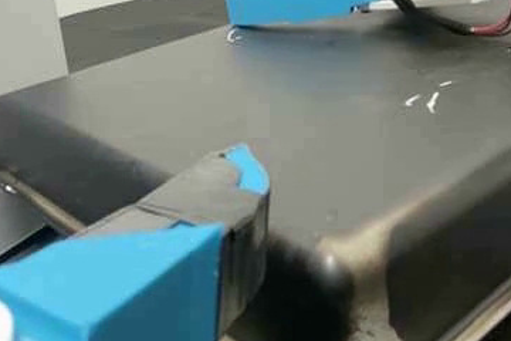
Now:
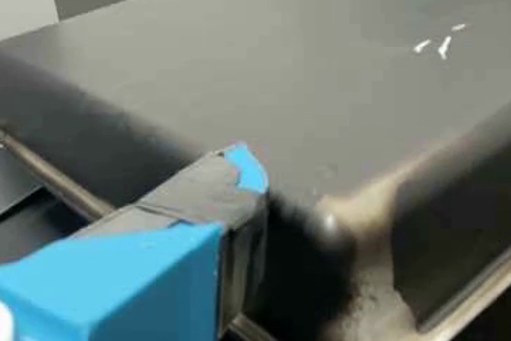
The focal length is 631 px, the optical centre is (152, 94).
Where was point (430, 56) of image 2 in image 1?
[420, 110]
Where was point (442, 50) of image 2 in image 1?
[430, 105]
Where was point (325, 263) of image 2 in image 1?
[325, 299]
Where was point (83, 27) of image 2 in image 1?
[93, 80]
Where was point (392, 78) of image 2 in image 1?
[385, 131]
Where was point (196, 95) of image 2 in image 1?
[203, 144]
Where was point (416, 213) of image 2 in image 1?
[408, 254]
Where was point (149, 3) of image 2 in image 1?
[155, 57]
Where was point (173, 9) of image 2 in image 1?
[178, 62]
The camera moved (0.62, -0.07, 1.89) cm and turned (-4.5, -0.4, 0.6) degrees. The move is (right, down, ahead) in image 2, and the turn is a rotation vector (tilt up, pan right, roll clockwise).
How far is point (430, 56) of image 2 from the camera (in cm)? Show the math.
Same point in image 1: (420, 110)
Lens distortion: small
With the camera's turn undone = (420, 110) rotated by (4.5, 0.4, -0.6) degrees = (425, 58)
Disparity in x = 425 - 430 = -5 px, too small to triangulate
Estimated depth ~ 25.3 cm
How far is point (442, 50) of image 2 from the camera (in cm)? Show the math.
Same point in image 1: (430, 105)
Lens distortion: small
With the camera's turn undone = (430, 105) rotated by (4.5, 0.4, -0.6) degrees = (436, 52)
Disparity in x = 436 - 442 = -6 px, too small to triangulate
Estimated depth ~ 25.7 cm
